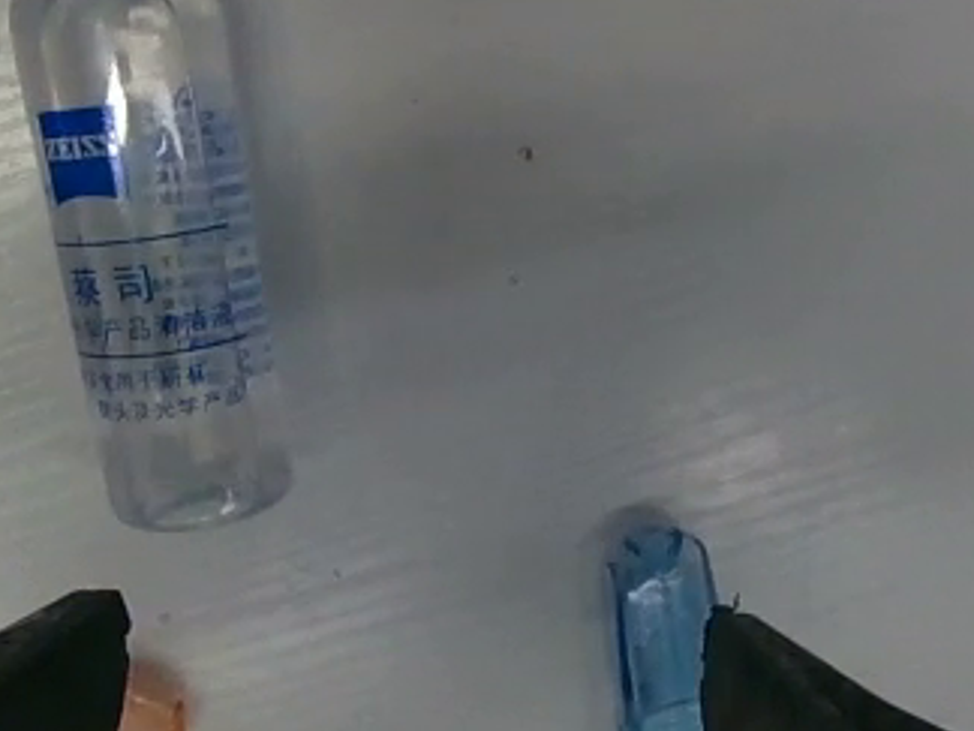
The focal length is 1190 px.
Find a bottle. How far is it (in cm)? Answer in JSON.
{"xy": [115, 16], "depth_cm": 16.8}
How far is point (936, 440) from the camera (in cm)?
24.6
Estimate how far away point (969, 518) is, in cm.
25.4
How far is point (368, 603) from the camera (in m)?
0.23
